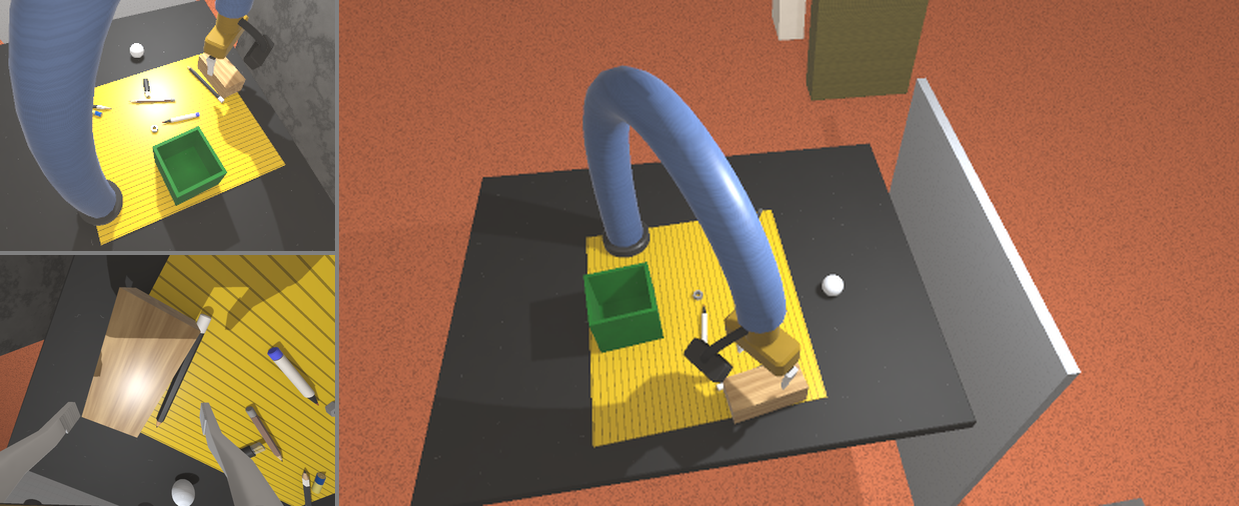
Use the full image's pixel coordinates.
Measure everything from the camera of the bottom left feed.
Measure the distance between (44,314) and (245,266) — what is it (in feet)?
1.94

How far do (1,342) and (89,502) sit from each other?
0.47 metres

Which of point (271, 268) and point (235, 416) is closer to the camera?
point (271, 268)

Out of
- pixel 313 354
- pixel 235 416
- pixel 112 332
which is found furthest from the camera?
pixel 235 416

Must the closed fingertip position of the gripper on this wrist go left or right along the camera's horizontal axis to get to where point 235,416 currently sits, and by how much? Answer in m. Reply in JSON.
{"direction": "right", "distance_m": 0.108}

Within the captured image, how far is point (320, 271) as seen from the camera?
12.5 centimetres

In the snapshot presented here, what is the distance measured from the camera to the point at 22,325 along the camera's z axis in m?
0.44

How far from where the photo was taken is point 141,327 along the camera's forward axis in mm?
110

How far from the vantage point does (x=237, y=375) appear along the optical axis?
17.4 centimetres

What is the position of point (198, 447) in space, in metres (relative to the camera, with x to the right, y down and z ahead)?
(0.046, 0.100, 0.237)

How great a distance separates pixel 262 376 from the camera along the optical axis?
173 mm

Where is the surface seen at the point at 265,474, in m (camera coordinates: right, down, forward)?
(0.161, 0.156, 0.262)

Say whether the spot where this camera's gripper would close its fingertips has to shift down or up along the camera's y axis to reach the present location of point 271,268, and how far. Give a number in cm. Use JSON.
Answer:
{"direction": "up", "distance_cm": 11.0}

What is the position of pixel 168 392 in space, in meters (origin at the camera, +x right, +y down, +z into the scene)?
(0.001, 0.014, 0.182)

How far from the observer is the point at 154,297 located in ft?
0.46

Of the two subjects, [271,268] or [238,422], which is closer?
[271,268]

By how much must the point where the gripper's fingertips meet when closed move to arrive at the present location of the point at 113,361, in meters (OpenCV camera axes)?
(-0.021, -0.036, 0.012)

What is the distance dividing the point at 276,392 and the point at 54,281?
0.59 meters

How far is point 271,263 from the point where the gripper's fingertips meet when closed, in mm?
152

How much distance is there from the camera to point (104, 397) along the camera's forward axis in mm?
143

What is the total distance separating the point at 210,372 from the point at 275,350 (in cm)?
6.4

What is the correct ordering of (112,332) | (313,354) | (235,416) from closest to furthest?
(112,332)
(313,354)
(235,416)

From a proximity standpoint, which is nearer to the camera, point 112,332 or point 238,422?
point 112,332

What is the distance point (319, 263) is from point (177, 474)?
0.32 meters

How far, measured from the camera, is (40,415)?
22.7 cm

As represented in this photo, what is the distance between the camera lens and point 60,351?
0.17 metres

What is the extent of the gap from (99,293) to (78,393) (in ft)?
0.41
